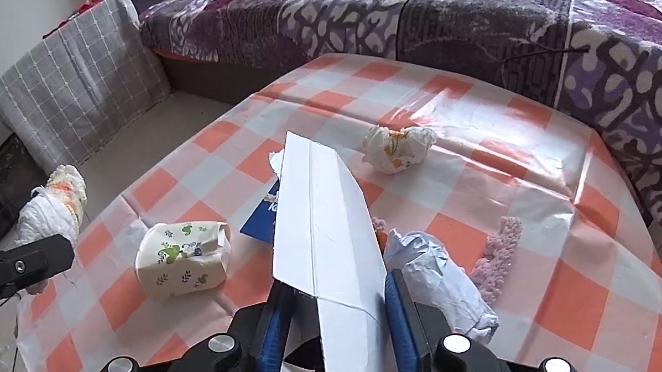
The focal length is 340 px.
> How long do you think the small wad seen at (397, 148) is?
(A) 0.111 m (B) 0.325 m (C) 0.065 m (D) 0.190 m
(C)
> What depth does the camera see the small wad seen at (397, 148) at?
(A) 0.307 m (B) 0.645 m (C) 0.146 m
(A)
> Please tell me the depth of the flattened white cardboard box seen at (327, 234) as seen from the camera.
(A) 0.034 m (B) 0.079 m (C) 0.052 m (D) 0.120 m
(D)
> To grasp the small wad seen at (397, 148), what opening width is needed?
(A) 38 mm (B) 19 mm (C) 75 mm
(A)
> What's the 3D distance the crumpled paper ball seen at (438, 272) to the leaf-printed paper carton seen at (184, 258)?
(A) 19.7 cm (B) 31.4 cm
(A)
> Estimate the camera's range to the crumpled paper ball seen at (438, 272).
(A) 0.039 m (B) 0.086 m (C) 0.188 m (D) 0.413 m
(C)
